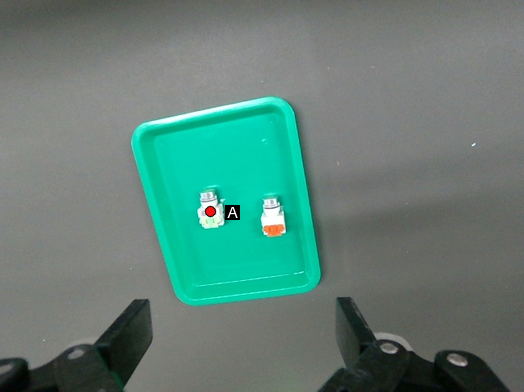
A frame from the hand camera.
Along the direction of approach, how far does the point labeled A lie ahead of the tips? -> About 0.359 m.
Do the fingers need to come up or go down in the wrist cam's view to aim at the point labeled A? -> Up.
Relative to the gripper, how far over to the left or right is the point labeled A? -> 0.078 m to the left.
